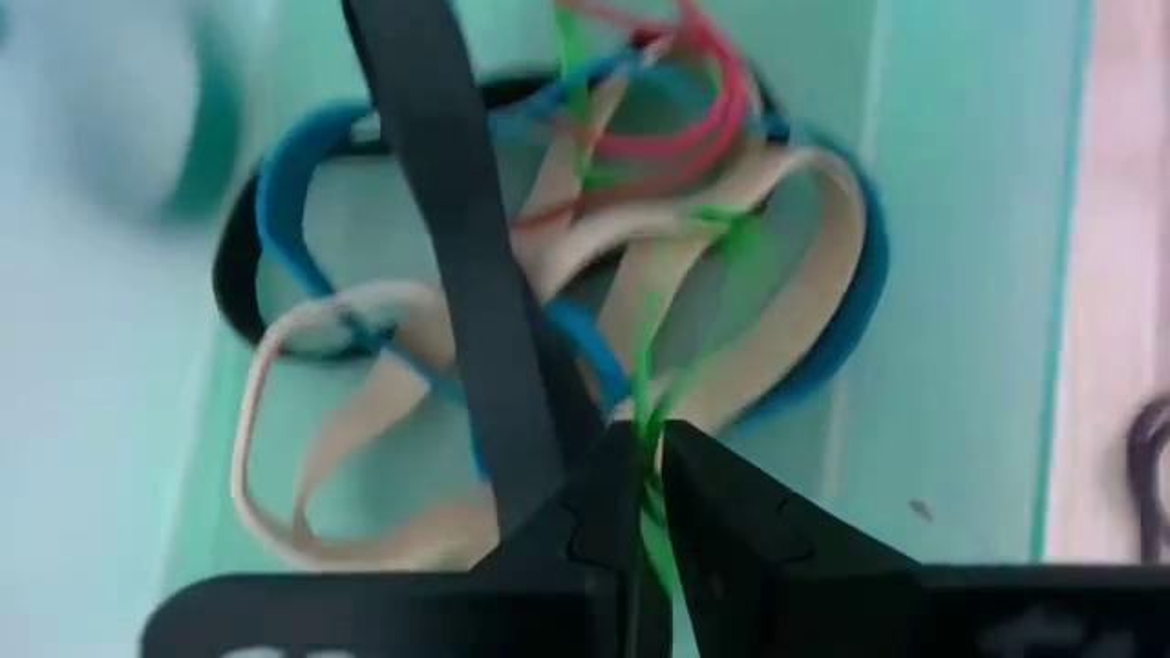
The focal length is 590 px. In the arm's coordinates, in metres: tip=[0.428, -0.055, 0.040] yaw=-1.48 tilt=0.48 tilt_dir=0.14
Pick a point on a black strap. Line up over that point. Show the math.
Black strap: at (534, 413)
Going straight down, the gripper lands at: (635, 431)
Offset right in the image: about -0.021 m
Offset up in the image: about 0.005 m
Image right, in the arm's axes = (cos(yaw), sin(yaw)) = (cos(-1.48), sin(-1.48)) = (0.091, -0.996)
Image up, in the arm's axes = (-sin(yaw), cos(yaw)) = (0.996, 0.091)
Move = offset right * image right + offset up * image up = -0.021 * (0.091, -0.996) + 0.005 * (0.996, 0.091) = (0.003, 0.021) m
Goal = tip + move = (0.428, -0.055) + (0.003, 0.021) = (0.431, -0.034) m
Length of the move = sqrt(0.003^2 + 0.021^2) = 0.021 m
Lined up before the move (within 0.02 m)? 0.021 >= 0.02, so no
